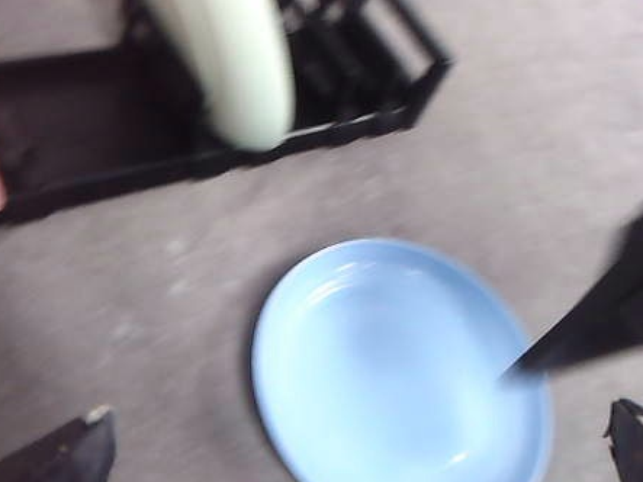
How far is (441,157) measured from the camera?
0.576 meters

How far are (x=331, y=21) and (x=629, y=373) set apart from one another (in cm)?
38.2

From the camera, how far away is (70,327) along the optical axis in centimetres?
38.4

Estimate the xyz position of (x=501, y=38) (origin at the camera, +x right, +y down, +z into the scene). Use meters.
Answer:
(0.196, -0.220, 0.716)

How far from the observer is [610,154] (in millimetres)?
666

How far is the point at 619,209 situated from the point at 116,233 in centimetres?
45.8

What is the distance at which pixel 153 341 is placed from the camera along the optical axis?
0.395 metres

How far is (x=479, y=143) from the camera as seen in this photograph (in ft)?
1.984

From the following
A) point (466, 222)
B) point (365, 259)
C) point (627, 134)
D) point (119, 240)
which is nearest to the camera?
point (119, 240)

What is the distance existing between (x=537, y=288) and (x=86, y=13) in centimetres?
41.4

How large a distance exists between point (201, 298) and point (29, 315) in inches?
3.78

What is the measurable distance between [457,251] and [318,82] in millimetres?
177

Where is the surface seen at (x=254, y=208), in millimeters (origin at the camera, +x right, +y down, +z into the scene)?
(-48, -23, 476)

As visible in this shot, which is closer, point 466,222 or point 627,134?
point 466,222

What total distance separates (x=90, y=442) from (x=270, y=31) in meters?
0.278

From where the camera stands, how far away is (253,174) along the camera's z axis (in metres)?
0.493

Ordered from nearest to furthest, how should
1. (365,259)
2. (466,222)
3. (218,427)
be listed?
1. (218,427)
2. (365,259)
3. (466,222)

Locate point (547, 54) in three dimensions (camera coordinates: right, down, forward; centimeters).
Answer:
(25.3, -20.8, 73.1)

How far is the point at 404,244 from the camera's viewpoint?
0.470 meters

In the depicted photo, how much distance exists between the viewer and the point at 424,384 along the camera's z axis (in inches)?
17.11

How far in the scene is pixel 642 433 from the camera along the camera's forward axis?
0.335 ft

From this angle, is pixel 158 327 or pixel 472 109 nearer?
pixel 158 327

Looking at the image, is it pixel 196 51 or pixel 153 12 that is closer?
pixel 196 51
